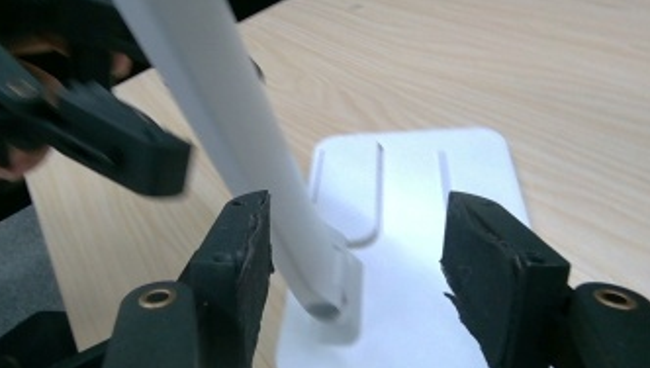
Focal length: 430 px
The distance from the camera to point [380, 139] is 29 cm.
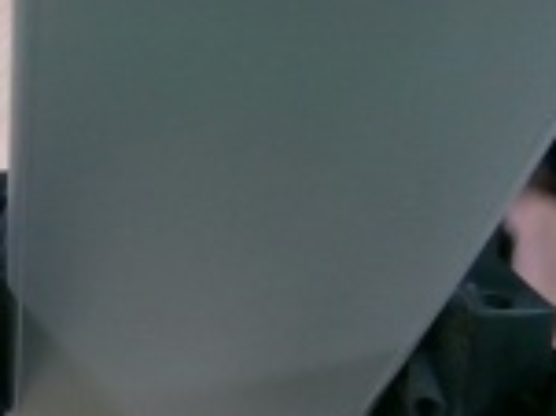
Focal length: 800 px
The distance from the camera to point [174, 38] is 6 cm.
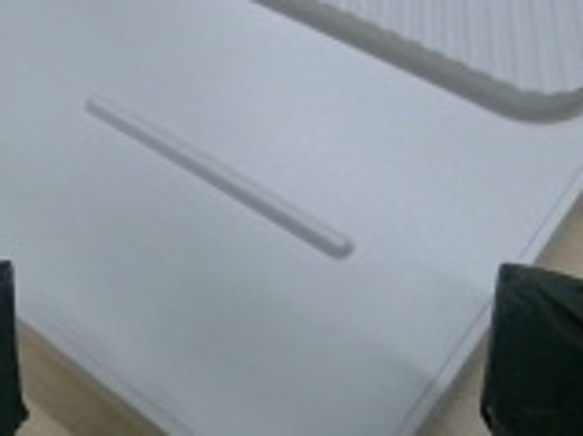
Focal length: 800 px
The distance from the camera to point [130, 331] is 12 cm.
